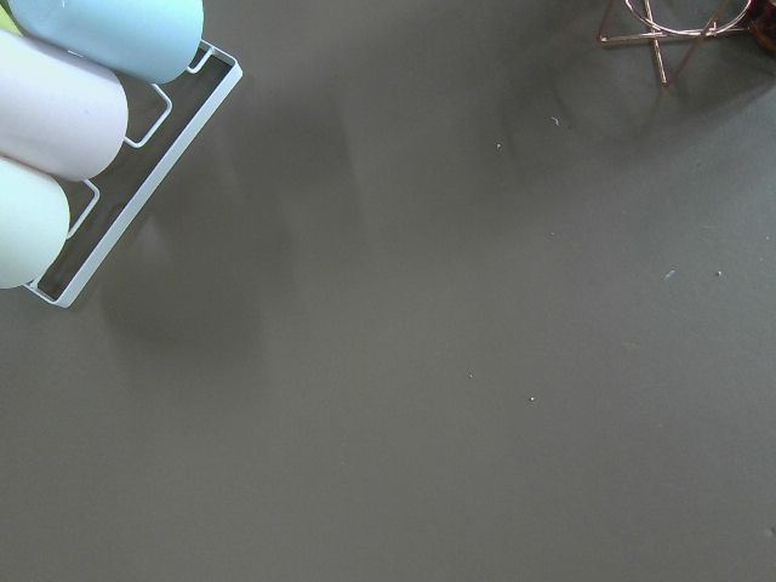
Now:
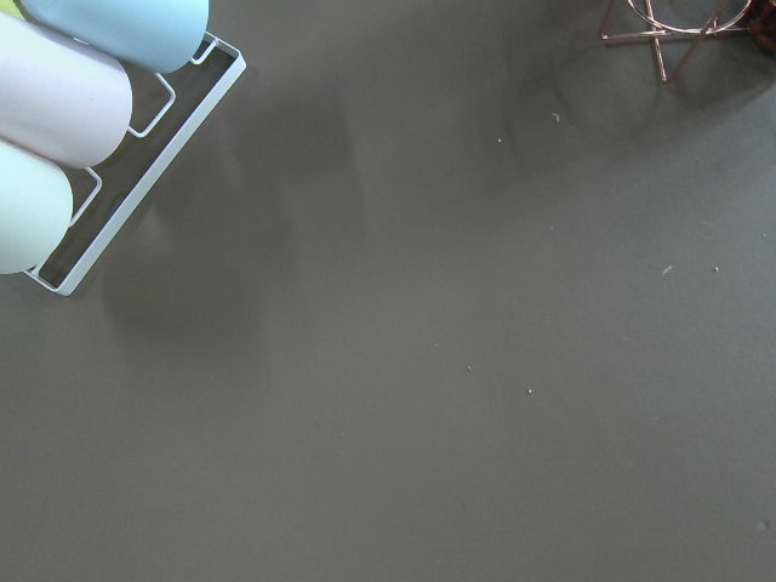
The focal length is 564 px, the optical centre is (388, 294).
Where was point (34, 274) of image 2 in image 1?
[33, 287]
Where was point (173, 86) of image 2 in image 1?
[170, 96]
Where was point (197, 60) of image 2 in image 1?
[193, 68]
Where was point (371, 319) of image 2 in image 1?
[371, 327]
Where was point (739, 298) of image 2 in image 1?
[742, 302]
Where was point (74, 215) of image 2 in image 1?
[72, 226]
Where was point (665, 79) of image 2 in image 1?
[665, 81]
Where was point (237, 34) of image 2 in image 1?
[233, 42]
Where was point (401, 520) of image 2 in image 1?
[404, 530]
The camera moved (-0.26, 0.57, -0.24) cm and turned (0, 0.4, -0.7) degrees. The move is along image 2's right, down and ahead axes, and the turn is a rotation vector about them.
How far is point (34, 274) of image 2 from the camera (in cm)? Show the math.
Match in image 1: (33, 287)
Lens distortion: small
Corrected for the turn = (33, 287) rotated by (0, -0.4, 0.7) degrees = (28, 283)
Shift in y = 283 - 274 = 9 px, too small to triangulate
Estimated depth: about 41.4 cm
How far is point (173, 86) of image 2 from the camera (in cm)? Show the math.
Match in image 1: (170, 96)
Lens distortion: small
Corrected for the turn = (170, 96) rotated by (0, -0.4, 0.7) degrees = (168, 93)
Shift in y = 93 - 86 = 7 px, too small to triangulate
Estimated depth: about 44.5 cm
